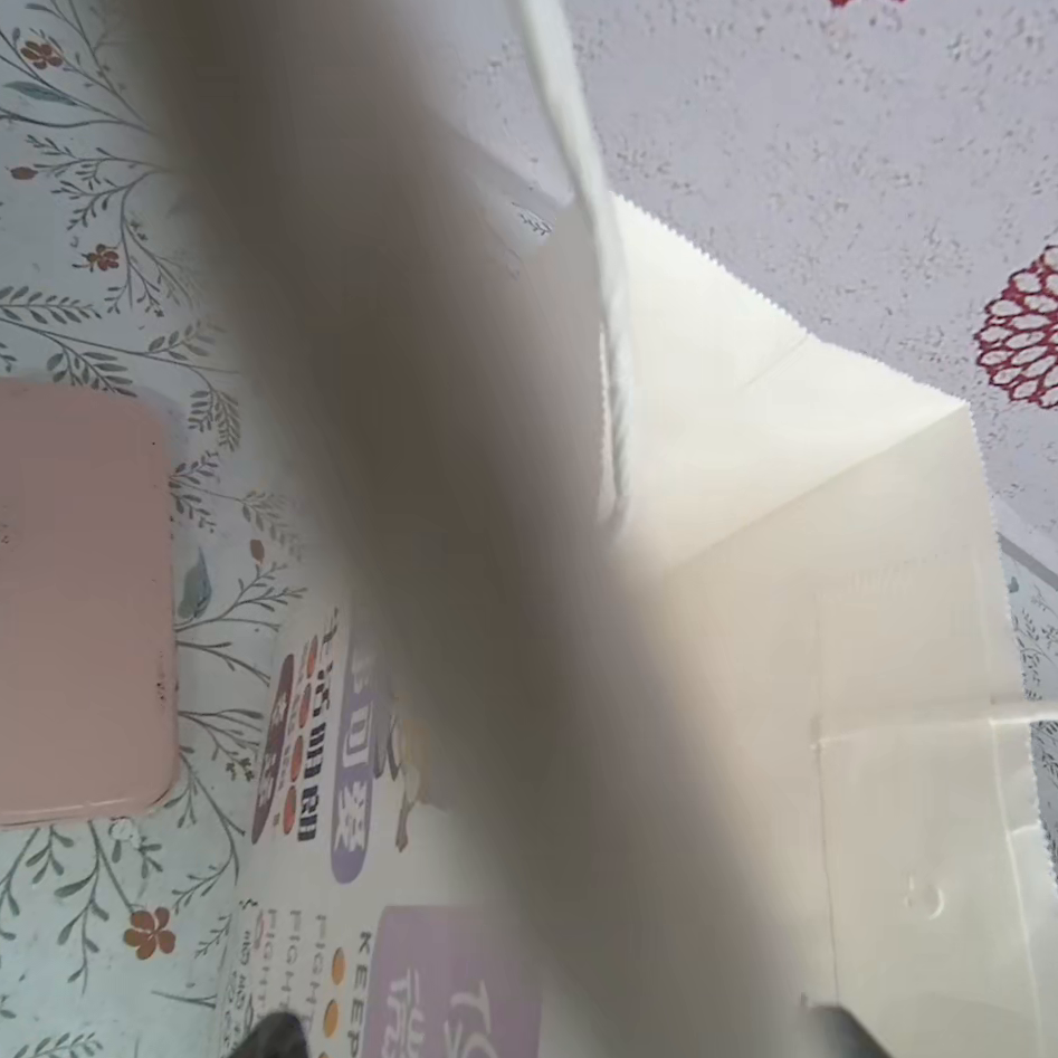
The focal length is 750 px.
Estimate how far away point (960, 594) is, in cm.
17.9
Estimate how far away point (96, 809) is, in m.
0.283
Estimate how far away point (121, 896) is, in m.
0.297
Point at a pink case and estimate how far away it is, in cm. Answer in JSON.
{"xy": [72, 683], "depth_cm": 28.3}
